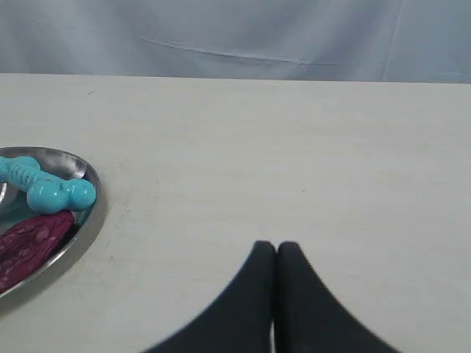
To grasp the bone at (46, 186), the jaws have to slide left.
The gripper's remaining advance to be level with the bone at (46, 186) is 25.0 cm.
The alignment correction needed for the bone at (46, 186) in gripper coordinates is 19.9 cm to the left and 7.4 cm down.
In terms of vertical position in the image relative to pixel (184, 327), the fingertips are further up.
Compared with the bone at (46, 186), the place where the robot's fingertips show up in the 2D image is lower.
